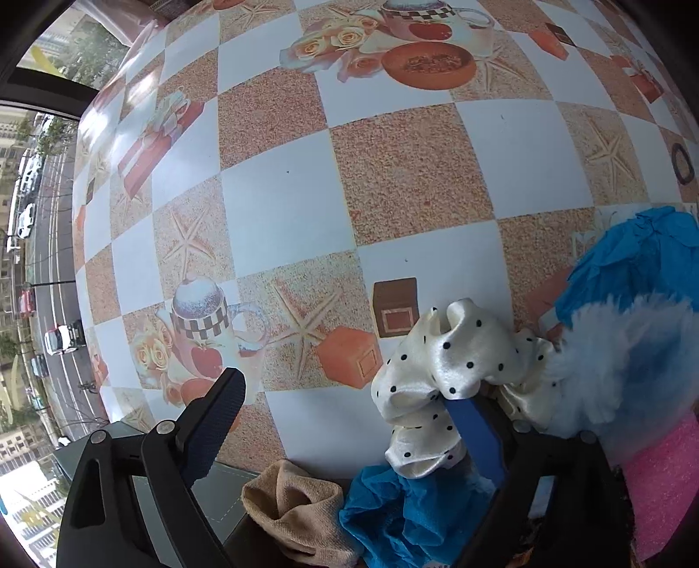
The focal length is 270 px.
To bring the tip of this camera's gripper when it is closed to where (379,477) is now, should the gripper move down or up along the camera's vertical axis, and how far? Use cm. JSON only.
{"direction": "down", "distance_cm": 5.3}

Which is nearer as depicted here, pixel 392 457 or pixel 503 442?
pixel 503 442

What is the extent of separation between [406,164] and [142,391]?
25.5cm

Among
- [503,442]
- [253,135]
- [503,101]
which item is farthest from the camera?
[253,135]

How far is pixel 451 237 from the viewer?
0.113 metres

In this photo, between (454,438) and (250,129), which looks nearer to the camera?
(454,438)

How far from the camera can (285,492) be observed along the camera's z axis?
4.57 inches

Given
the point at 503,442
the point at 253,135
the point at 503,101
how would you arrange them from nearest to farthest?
the point at 503,442 → the point at 503,101 → the point at 253,135

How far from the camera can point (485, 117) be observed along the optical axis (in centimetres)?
10.3

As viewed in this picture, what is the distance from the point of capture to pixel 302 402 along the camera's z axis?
0.135 metres

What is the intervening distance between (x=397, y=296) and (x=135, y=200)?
214mm

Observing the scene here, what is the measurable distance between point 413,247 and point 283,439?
128mm

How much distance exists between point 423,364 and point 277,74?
0.623 feet

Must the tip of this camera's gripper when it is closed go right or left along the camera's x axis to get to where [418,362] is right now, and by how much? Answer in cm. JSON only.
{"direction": "right", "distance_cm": 3.0}

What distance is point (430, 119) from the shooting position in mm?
110

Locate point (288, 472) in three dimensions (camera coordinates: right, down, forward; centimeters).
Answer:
(-3.2, 10.2, 13.2)

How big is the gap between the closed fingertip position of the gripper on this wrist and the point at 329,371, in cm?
0.7

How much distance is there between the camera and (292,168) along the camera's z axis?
5.07 inches

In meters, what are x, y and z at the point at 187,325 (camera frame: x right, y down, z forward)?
(-0.100, 0.018, 0.152)

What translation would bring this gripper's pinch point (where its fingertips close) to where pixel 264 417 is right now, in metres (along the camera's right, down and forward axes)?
(-0.046, 0.035, 0.012)

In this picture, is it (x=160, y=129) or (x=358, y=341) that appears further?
(x=160, y=129)

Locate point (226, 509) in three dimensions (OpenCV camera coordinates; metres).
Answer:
(-0.071, 0.130, 0.116)

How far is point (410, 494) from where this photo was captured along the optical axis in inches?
3.83

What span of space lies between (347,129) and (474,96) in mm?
75

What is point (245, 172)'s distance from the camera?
0.444 ft

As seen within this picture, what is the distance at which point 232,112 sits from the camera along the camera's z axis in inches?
5.33

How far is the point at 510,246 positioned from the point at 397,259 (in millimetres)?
56
